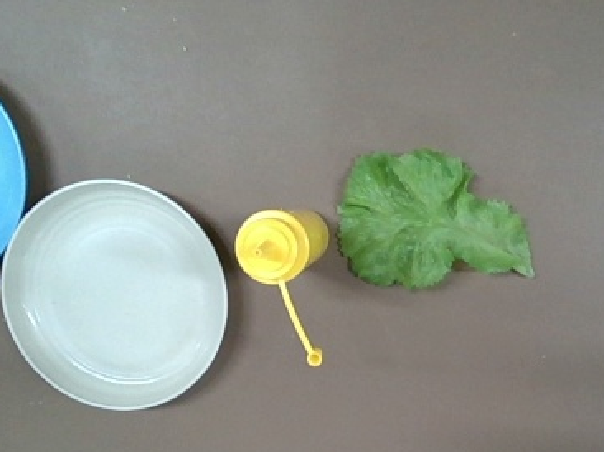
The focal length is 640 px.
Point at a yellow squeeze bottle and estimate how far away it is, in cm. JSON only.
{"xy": [279, 241], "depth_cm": 39.0}
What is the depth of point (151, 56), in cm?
52.2
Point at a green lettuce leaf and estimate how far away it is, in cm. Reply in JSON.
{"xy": [411, 216], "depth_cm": 51.9}
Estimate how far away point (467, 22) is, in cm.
50.0
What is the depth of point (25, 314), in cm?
55.3
